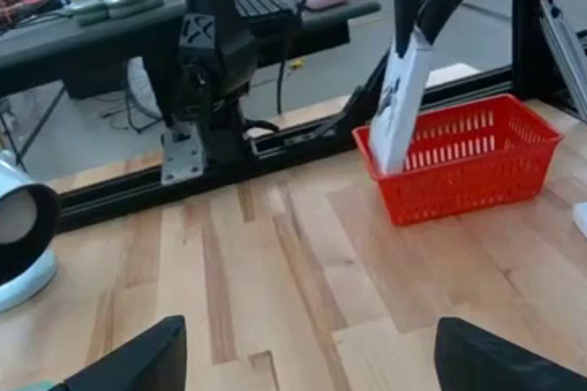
**Lateral offset, tool tip to the packet at <401, 98>? Roughly is fine. Spell it out.**
Right by ten centimetres.

**Forward gap along the approach axis between gripper tips and the packet at <401, 98>? Roughly is fine. Spell it out.**
Thirty-five centimetres.

**Say whether I should move up or down, in my camera's view, to point at the packet at <401, 98>.**
Up.

